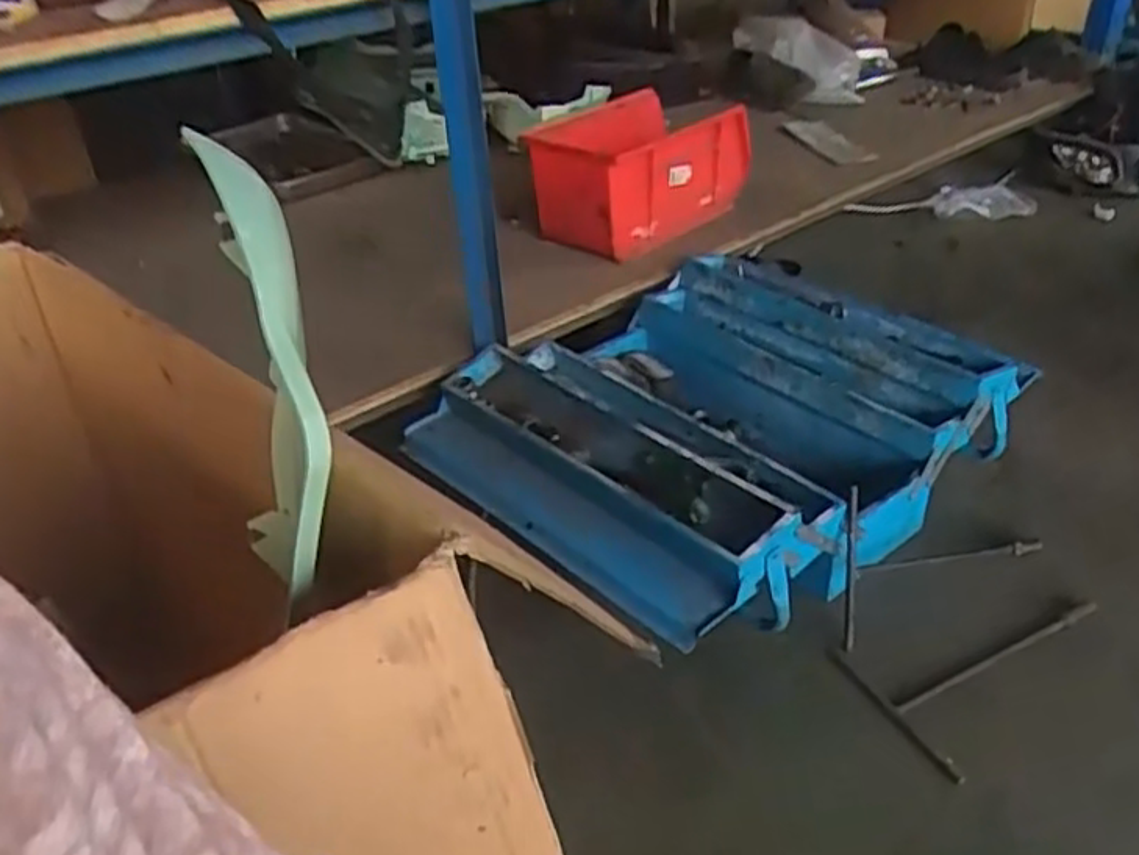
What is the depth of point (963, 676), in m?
1.04
